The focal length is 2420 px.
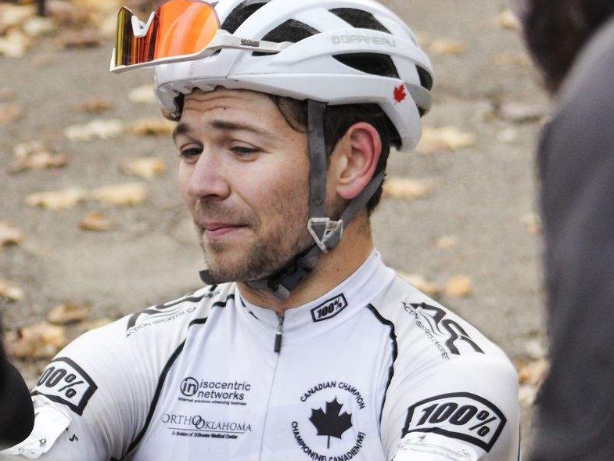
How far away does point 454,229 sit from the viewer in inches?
578

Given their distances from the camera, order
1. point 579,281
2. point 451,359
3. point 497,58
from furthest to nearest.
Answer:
point 497,58, point 451,359, point 579,281

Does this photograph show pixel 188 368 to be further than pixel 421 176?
No

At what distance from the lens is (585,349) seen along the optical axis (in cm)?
282

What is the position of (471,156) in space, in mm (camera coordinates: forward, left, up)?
(16089, -1089, 487)

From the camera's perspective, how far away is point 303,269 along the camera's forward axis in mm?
7278

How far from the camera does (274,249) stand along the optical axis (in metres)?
7.18

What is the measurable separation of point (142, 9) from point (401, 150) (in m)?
11.9

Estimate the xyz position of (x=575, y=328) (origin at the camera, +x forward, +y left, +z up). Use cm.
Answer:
(284, -31, -11)

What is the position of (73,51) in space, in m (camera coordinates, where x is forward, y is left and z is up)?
(20.12, 1.94, 1.49)

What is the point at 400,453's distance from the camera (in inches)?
244

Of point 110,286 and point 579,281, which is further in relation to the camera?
point 110,286

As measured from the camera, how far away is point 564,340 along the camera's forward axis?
2.87 metres

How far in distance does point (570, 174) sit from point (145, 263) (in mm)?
11372

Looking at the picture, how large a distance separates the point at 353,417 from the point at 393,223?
8109mm

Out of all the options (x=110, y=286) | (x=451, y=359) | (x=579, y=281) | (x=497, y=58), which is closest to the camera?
(x=579, y=281)

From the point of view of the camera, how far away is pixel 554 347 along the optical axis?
2933mm

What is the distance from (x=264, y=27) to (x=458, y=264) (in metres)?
6.87

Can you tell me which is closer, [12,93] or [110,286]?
[110,286]

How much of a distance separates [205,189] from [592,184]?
14.3 ft

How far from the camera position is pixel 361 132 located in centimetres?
753

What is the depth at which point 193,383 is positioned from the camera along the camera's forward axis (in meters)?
7.20

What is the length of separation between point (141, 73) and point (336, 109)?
12.1 metres
